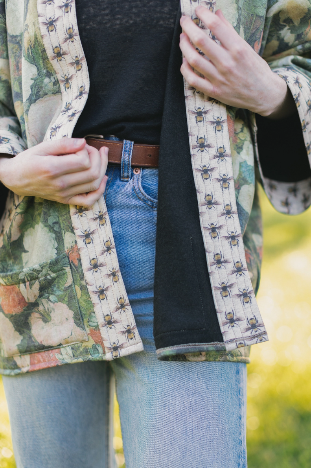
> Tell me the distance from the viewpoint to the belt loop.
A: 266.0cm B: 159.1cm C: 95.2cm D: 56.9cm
C
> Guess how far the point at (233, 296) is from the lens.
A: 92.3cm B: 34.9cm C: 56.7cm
A
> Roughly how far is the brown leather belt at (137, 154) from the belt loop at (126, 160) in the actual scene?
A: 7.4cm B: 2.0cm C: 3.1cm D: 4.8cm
B
